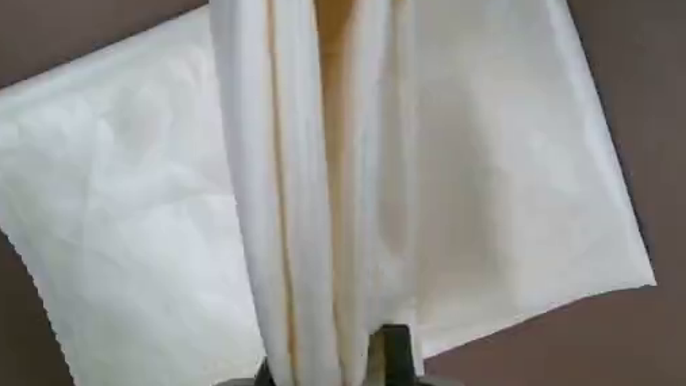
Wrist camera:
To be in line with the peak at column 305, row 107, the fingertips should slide 0.6 cm left.
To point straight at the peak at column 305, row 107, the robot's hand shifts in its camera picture up.
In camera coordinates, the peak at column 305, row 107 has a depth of 10.9 cm.
